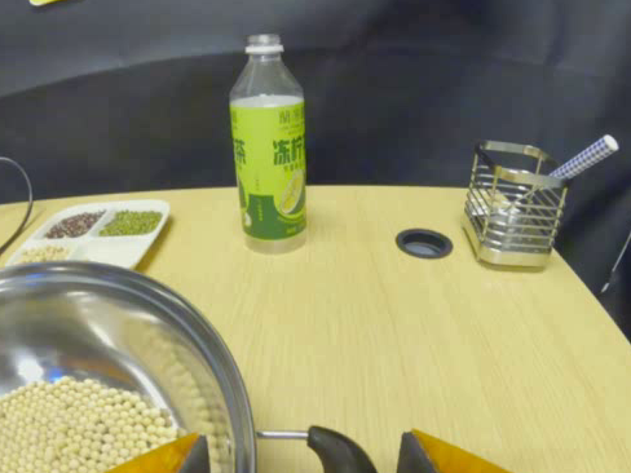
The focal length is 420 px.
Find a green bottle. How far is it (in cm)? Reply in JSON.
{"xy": [269, 102], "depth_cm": 30.5}
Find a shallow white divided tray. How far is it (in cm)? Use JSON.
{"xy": [119, 251], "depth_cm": 37.3}
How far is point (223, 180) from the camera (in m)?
0.63
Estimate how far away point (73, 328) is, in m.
0.24
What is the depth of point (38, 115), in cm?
53.3
